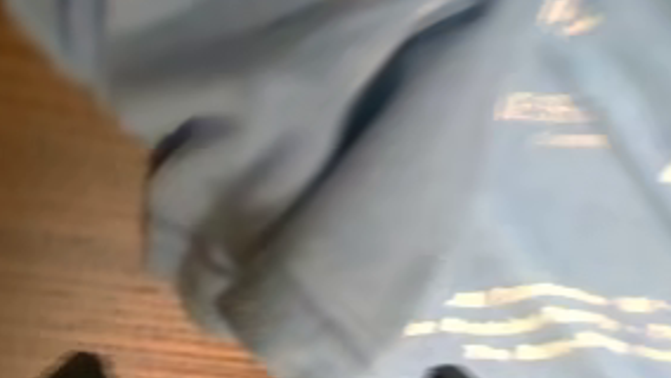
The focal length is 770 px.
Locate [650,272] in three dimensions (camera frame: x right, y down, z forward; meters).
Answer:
(0.085, 0.022, 0.219)

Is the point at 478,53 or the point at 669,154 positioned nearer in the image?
the point at 478,53

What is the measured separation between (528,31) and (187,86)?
81 mm

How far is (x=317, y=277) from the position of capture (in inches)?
7.50

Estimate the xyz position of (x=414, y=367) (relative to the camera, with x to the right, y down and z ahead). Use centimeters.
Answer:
(2.1, 4.9, 22.2)

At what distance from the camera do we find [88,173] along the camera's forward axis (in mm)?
178

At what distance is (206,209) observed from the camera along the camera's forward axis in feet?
0.604

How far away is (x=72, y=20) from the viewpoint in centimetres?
16.1

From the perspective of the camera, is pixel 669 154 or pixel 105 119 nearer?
pixel 105 119

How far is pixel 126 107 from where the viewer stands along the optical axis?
0.564ft

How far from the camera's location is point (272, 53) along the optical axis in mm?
171

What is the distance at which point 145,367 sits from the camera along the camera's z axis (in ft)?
0.680

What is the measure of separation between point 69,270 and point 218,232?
3.9cm

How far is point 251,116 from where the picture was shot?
176 millimetres

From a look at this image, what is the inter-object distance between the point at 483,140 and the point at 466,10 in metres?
0.033

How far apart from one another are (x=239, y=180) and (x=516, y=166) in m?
0.070

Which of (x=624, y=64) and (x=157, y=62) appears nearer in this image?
(x=157, y=62)

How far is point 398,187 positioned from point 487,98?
1.20 inches

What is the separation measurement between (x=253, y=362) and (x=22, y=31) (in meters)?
0.107

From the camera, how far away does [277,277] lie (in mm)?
189

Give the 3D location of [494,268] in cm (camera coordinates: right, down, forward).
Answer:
(4.1, 2.0, 21.0)
